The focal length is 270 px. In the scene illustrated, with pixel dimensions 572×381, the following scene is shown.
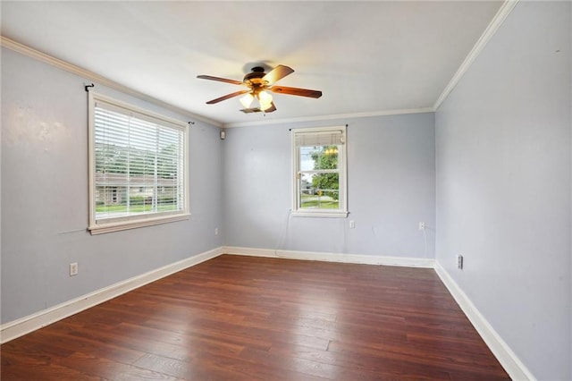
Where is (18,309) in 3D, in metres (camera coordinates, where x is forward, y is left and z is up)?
(2.27, 2.22, -0.98)

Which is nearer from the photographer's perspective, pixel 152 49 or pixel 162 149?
pixel 152 49

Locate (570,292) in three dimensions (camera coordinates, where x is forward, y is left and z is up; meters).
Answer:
(1.23, -1.28, -0.46)

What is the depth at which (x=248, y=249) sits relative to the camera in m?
5.03

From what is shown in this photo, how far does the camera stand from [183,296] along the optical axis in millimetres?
3123

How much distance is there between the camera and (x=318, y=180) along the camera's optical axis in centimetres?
471

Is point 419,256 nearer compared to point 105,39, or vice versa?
point 105,39

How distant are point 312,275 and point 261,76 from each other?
2.67 metres

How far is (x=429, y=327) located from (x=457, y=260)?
953mm

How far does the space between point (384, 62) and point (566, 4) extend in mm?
1420

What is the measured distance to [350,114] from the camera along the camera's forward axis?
14.6ft

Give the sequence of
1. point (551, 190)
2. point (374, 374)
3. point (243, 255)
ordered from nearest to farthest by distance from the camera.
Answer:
point (551, 190), point (374, 374), point (243, 255)

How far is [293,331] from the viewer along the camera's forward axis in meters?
2.33

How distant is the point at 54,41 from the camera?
2225 mm

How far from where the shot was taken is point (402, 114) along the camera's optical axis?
424 cm

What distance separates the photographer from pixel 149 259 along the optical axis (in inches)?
141

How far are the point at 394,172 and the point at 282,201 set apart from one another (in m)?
1.90

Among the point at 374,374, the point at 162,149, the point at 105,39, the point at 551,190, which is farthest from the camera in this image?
the point at 162,149

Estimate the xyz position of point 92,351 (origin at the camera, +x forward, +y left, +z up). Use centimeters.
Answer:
(206, 146, -121)

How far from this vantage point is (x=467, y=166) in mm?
2635

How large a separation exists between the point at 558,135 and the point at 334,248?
349 centimetres

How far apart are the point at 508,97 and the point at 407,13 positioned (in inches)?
34.4

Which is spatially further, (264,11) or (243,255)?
(243,255)
